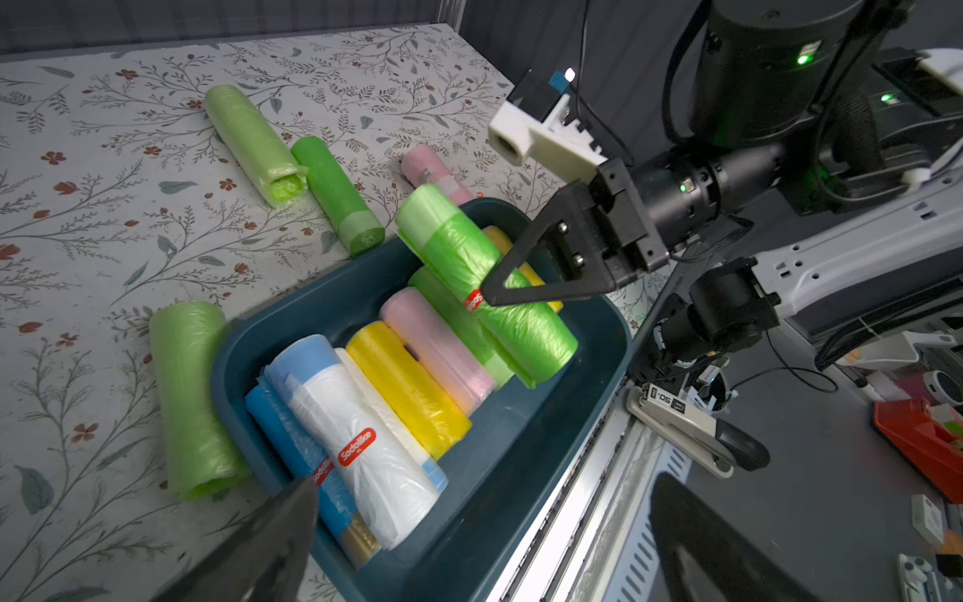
Looking down the gripper's axis, how far ahead of the tips is the blue roll near column 284, row 428?
(A) 2.2 inches
(B) 4.6 inches
Answer: (B) 4.6 inches
Give the lateral move that would center the gripper on the pink roll near column 438, row 344.
(A) right: 1.6 inches
(B) left: 1.6 inches
Answer: (B) left: 1.6 inches
sideways offset the blue roll near column 284, row 428 vs gripper
(A) right: 5.6 inches
(B) left: 5.6 inches
Answer: (B) left: 5.6 inches
How far past the fingertips, in the pointing direction, is the pink roll near column 438, row 344?
(A) 4.2 inches
(B) 7.9 inches
Answer: (B) 7.9 inches
